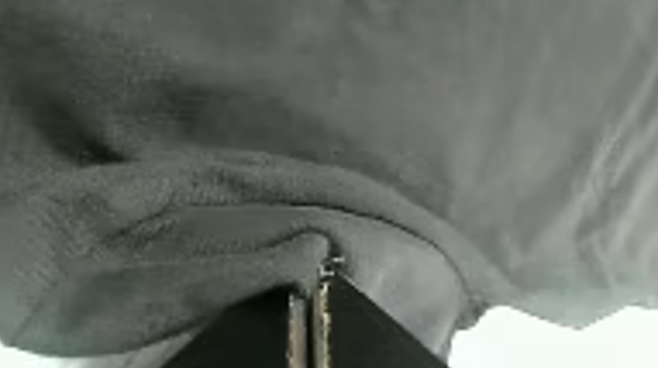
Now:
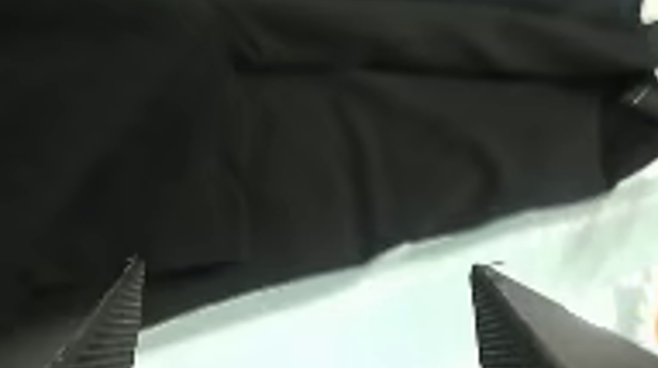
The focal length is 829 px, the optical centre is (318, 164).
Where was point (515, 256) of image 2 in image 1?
out of view
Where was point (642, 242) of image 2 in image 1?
out of view
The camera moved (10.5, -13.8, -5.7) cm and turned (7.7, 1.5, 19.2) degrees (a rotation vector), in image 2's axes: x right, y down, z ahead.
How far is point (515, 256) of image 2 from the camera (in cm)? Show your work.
Match in image 1: out of view, so can't triangulate
Estimated depth ~ 52.4 cm
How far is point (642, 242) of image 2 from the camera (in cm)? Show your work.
Match in image 1: out of view, so can't triangulate
Estimated depth ~ 65.8 cm
